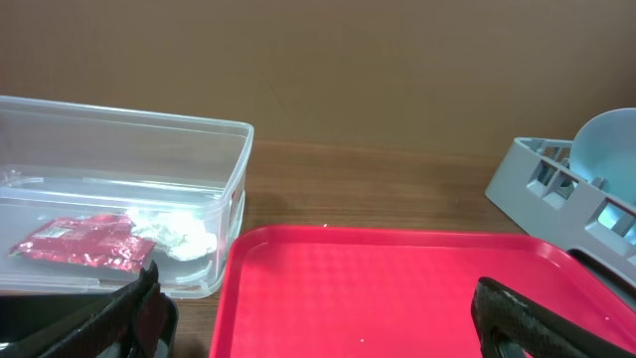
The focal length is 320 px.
- Sideways adjustment for the red tray @ column 339, row 292?
- 0.021 meters right
- does the tool need to go right to center on the red wrapper @ column 91, row 242
Reply YES or NO.
- NO
- How far forward, along the gripper's axis, is the red wrapper @ column 91, row 242 from the tips of the jaws?
- 0.163 meters
- how far do the fingers have to go forward to get to the red tray @ column 339, row 292
- 0.163 meters
